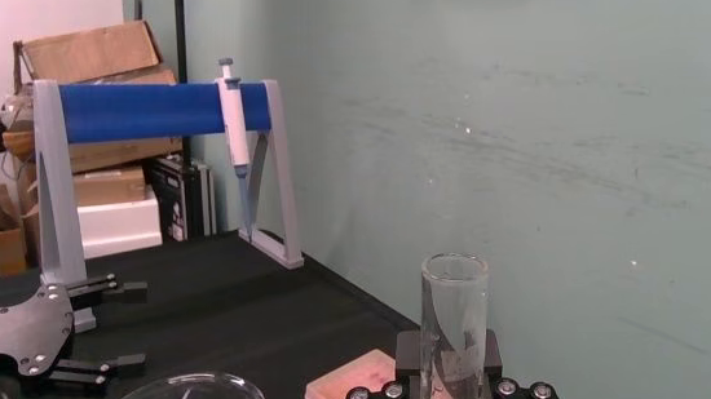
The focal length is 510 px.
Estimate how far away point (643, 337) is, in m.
0.71
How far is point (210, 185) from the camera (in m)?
1.76
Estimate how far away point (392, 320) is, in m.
0.63
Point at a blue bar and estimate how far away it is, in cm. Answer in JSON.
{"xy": [105, 112], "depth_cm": 60.3}
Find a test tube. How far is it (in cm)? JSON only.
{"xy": [450, 306], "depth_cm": 14.2}
